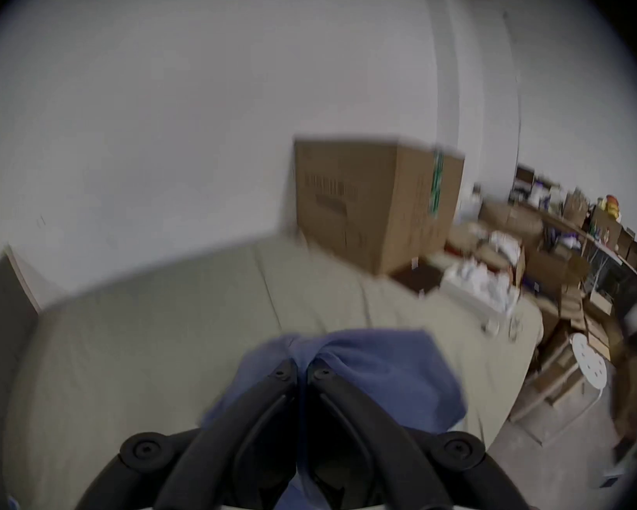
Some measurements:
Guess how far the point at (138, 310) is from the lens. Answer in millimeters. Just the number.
565
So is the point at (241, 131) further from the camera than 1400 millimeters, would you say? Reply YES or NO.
NO
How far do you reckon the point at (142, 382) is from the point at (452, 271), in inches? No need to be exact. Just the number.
40
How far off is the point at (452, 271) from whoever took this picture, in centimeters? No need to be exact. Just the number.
74
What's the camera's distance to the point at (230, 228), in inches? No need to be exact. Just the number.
39
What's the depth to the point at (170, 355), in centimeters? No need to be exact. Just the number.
43
